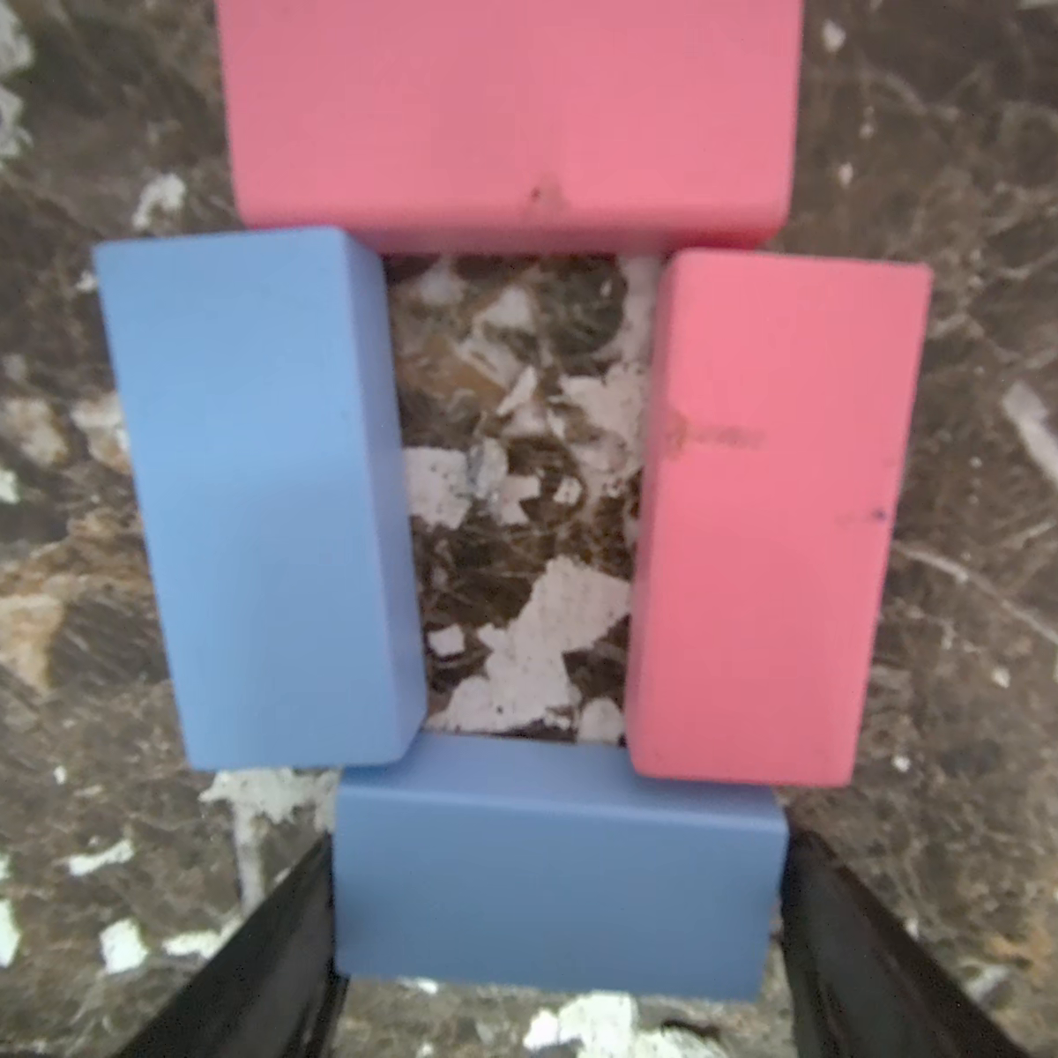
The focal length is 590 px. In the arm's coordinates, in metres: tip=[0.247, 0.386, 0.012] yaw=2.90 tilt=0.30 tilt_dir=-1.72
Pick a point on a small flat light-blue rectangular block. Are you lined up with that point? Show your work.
Small flat light-blue rectangular block: pixel (554, 907)
Where the gripper would land: (569, 868)
Offset right in the image ≈ -0.002 m
Offset up in the image ≈ 0.007 m, ignoring height (the point only appears below the landing spot because of the viewpoint)
Image right, in the arm's axes = (cos(yaw), sin(yaw)) = (cos(2.90), sin(2.90)) = (-0.971, 0.239)
Image up, in the arm's axes = (-sin(yaw), cos(yaw)) = (-0.239, -0.971)
Move = offset right * image right + offset up * image up = -0.002 * (-0.971, 0.239) + 0.007 * (-0.239, -0.971) = (0.000, -0.007) m
New position = tip + move = (0.247, 0.386) + (0.000, -0.007) = (0.247, 0.379) m
Length of the move = sqrt(0.000^2 + (-0.007)^2) = 0.007 m
Lined up (within 0.02 m)? 0.007 < 0.02, so yes
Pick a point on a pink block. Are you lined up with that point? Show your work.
Pink block: pixel (775, 523)
Where the gripper would land: (569, 868)
Offset right in the image ≈ 0.024 m
Offset up in the image ≈ 0.055 m
Image right, in the arm's axes = (cos(yaw), sin(yaw)) = (cos(2.90), sin(2.90)) = (-0.971, 0.239)
Image up, in the arm's axes = (-sin(yaw), cos(yaw)) = (-0.239, -0.971)
Move = offset right * image right + offset up * image up = 0.024 * (-0.971, 0.239) + 0.055 * (-0.239, -0.971) = (-0.036, -0.048) m
New position = tip + move = (0.247, 0.386) + (-0.036, -0.048) = (0.211, 0.338) m
Length of the move = sqrt((-0.036)^2 + (-0.048)^2) = 0.060 m
Lined up (within 0.02 m)? 0.060 >= 0.02, so no
